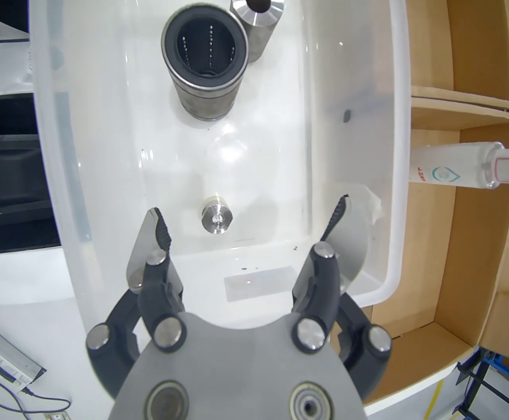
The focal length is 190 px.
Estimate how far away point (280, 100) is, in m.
0.188
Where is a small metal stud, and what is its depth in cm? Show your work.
Pixel: (217, 219)
Opposite edges: (202, 210), (232, 220)
Size in pixels = √((232 − 202)² + (220 − 210)²) = 32 px
Real size ≈ 2.5 cm
Depth = focal length × real size / size in pixels = 190 × 2.5 / 32 = 14.8 cm
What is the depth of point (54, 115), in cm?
8.0
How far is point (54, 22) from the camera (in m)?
0.076
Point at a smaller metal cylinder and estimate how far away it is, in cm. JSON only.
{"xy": [257, 24], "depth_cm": 12.7}
